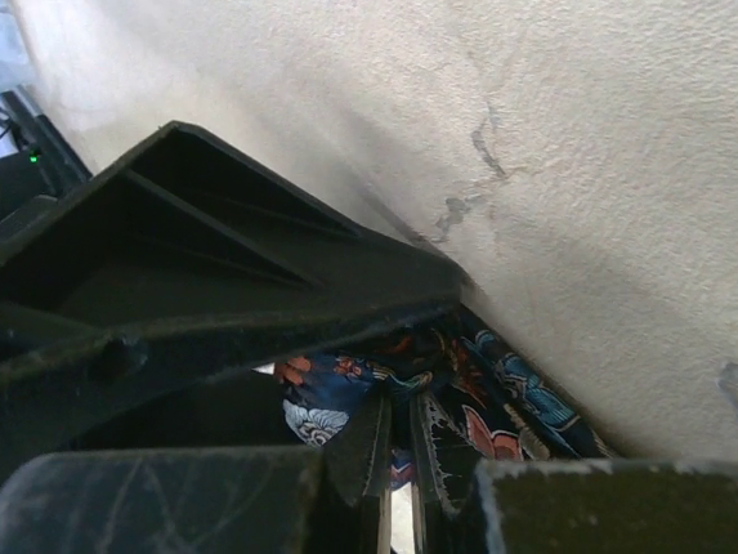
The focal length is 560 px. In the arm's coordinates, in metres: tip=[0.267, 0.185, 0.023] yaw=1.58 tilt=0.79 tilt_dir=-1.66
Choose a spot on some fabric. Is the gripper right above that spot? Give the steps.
Fabric: pixel (446, 360)
Going straight down, the gripper lands at: (430, 368)
Gap right in the picture ≈ 0.003 m
Gap up in the picture ≈ 0.003 m
Picture right, in the arm's axes = (cos(yaw), sin(yaw)) = (cos(1.58), sin(1.58)) = (-0.009, 1.000)
Picture up, in the arm's axes = (-sin(yaw), cos(yaw)) = (-1.000, -0.009)
Move = gap right × picture right + gap up × picture up = 0.003 × (-0.009, 1.000) + 0.003 × (-1.000, -0.009) = (-0.003, 0.003) m
Target = tip + move = (0.267, 0.185) + (-0.003, 0.003) = (0.264, 0.188) m
Length of the move = √((-0.003)² + 0.003²) = 0.004 m
Lined up (within 0.02 m)? 0.004 < 0.02, so yes
